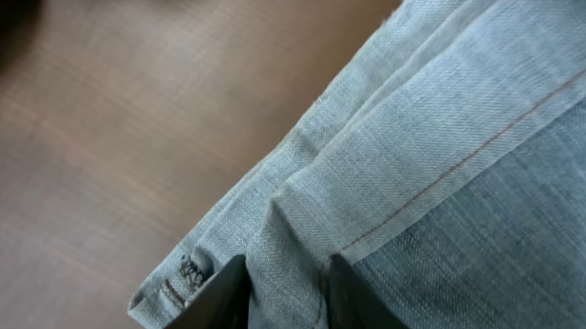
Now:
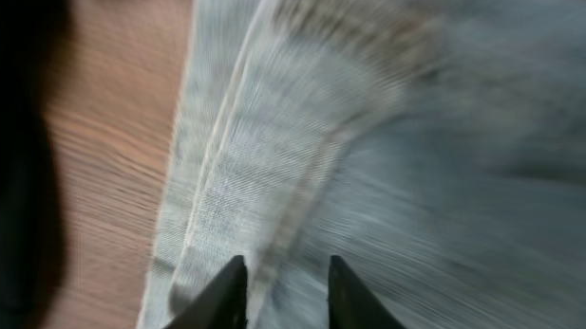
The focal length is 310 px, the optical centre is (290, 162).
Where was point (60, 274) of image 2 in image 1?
out of view
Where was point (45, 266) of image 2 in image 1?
out of view
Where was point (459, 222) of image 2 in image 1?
[385, 275]
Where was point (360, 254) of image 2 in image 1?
[282, 300]
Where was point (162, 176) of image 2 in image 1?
[87, 186]
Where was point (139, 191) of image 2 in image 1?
[57, 199]
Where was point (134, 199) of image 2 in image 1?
[49, 207]
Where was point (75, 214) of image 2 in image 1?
out of view
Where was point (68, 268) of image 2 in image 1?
out of view
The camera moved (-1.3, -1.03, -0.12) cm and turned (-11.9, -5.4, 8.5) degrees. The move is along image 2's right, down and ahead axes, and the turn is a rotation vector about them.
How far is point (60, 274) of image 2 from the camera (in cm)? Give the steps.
Match in image 1: out of view, so can't triangulate
Estimated depth: about 13.4 cm
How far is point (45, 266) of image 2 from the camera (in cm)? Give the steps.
Match in image 1: out of view, so can't triangulate
Estimated depth: about 13.2 cm
